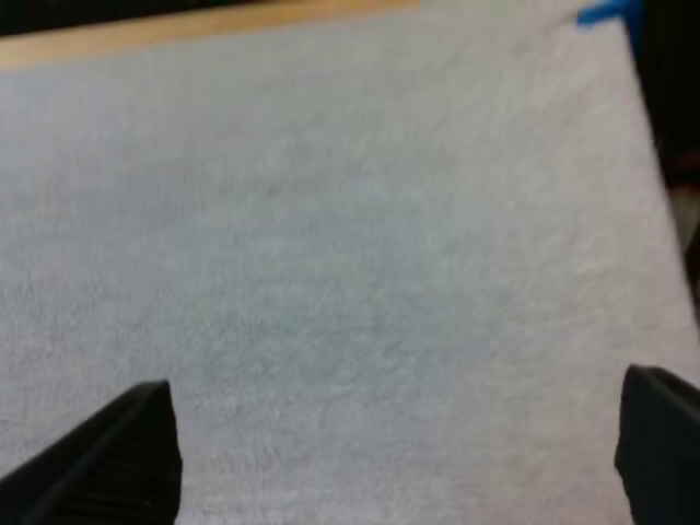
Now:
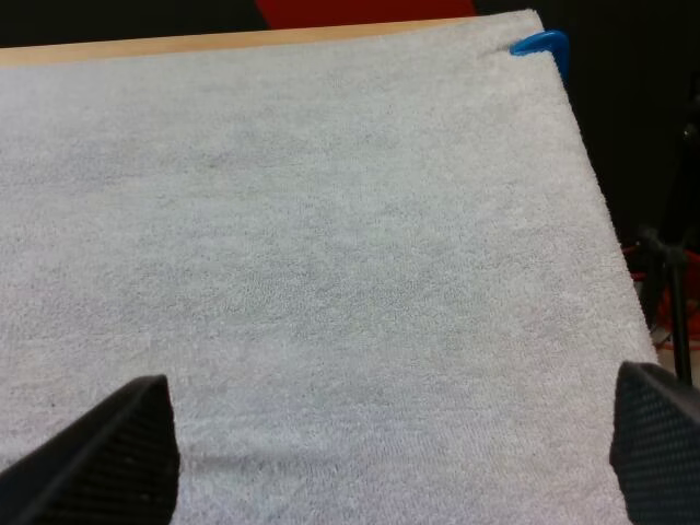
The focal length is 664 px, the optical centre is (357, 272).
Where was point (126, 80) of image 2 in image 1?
[170, 79]
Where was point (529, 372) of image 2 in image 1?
[595, 446]
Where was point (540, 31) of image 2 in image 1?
out of view
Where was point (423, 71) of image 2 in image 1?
[481, 55]
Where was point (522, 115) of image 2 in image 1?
[589, 116]
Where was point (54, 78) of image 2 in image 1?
[97, 79]
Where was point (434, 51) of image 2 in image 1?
[492, 25]
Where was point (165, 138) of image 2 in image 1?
[220, 157]
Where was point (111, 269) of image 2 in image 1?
[189, 323]
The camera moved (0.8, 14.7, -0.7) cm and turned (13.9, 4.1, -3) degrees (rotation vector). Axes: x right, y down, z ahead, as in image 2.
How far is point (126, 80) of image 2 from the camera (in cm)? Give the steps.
In image 1: (170, 79)
Lens distortion: small
Without the rotation = (170, 79) rotated by (-13.9, -4.1, 3) degrees = (132, 232)
Parallax in y = 232 - 80 = 152 px
Pixels from centre = 232 - 272 = -40 px
Depth = (focal length × move down - pixels from centre × move ahead) / parallax = (664 × 14.7 - (-40) × (-0.7)) / 152 = (9760.8 - 28) / 152 = 9732.8 / 152 = 64.0 cm
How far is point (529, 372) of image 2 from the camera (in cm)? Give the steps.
In image 1: (595, 446)
Lens distortion: small
Without the rotation = (595, 446) rotated by (-13.9, -4.1, 3) degrees = (549, 640)
Parallax in y = 640 - 372 = 268 px
Pixels from centre = 640 - 272 = 368 px
Depth = (focal length × move down - pixels from centre × move ahead) / parallax = (664 × 14.7 - 368 × (-0.7)) / 268 = (9760.8 - (-257.6)) / 268 = 10018.4 / 268 = 37.4 cm
